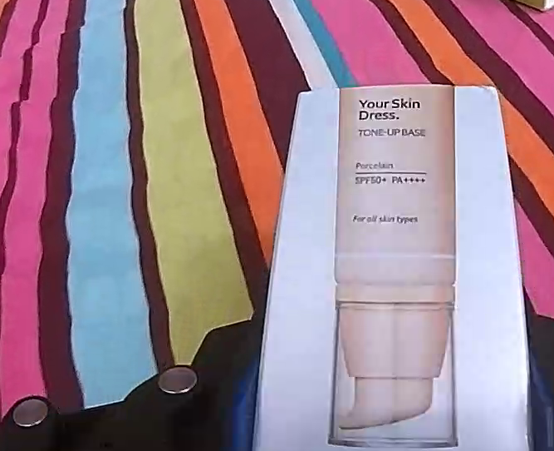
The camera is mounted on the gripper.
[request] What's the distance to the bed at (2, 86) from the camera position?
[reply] 0.276 meters or so.
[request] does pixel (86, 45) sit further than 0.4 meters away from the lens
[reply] No
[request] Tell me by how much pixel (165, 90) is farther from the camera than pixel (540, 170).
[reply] Roughly 0.068 meters farther from the camera.
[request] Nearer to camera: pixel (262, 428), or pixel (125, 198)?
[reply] It looks like pixel (262, 428) is nearer.
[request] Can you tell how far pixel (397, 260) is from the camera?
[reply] Close to 0.090 meters.
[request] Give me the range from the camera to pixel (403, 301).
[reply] I'd say 0.086 meters.
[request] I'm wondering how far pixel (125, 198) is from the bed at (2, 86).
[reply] Around 0.148 meters, point to point.
